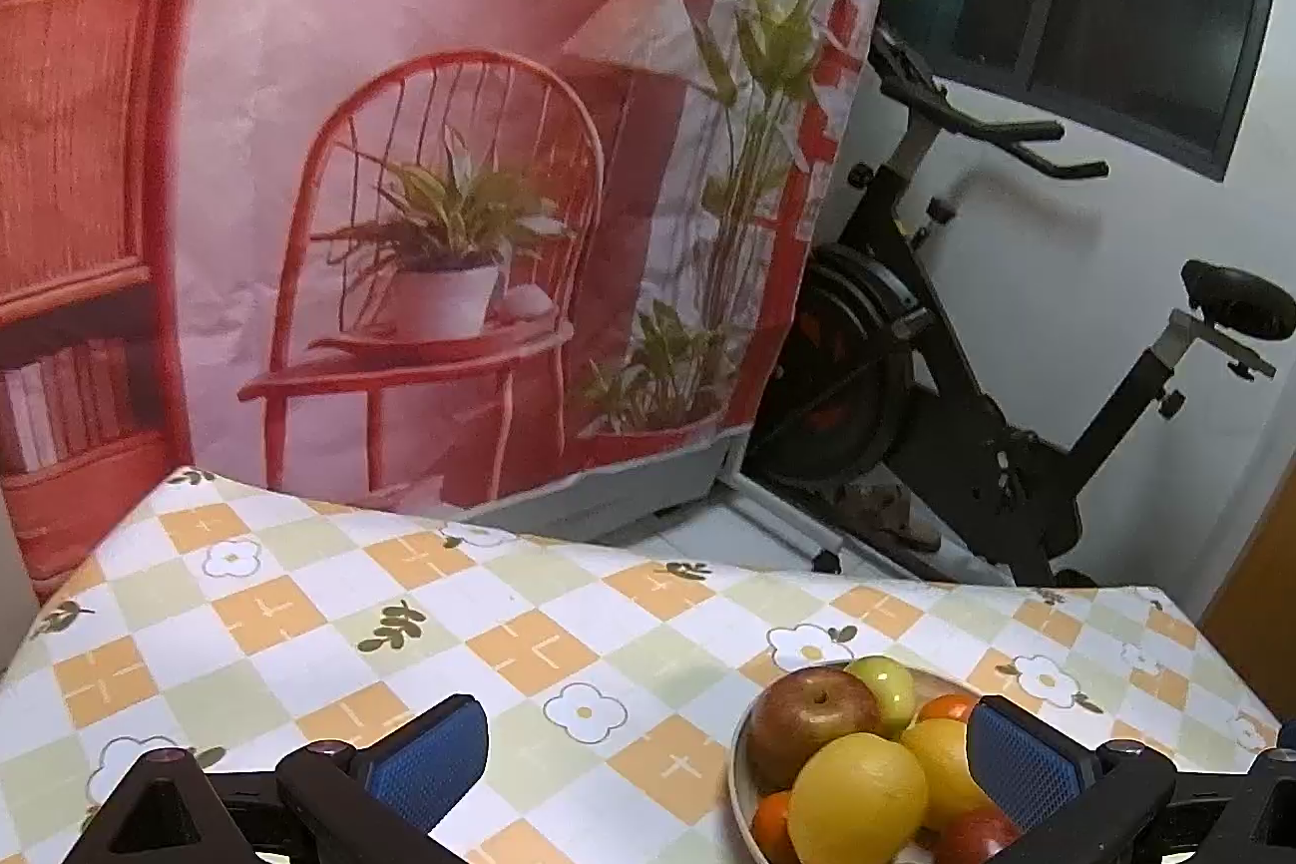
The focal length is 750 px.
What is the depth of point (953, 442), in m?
1.330
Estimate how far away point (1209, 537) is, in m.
1.294
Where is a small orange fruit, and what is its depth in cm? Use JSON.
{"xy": [769, 827], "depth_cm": 31.4}
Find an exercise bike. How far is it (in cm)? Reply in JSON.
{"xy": [847, 408], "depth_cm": 142.0}
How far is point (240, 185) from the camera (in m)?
0.522
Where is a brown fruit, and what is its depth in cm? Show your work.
Location: (814, 705)
Opposite edges: (749, 755), (861, 681)
Size in pixels = sqrt((861 - 749)^2 + (755 - 681)^2) = 134 px
True size: about 6.5 cm
Distance = focal length * true size / size in pixels = 750 * 6.5 / 134 = 36.4 cm
